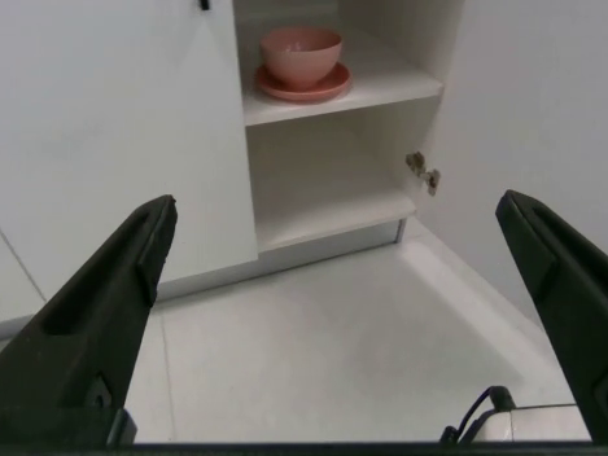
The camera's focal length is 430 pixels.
Prompt: Pixel (71, 34) — depth?
[A] 102cm
[B] 52cm
Response: [B] 52cm

Prompt: Could you check which is nearer to the camera, pixel (93, 100) or pixel (403, 232)?
[A] pixel (93, 100)
[B] pixel (403, 232)
Response: [A] pixel (93, 100)

Prompt: i need the depth for pixel (451, 134)
[A] 148cm
[B] 77cm
Response: [B] 77cm

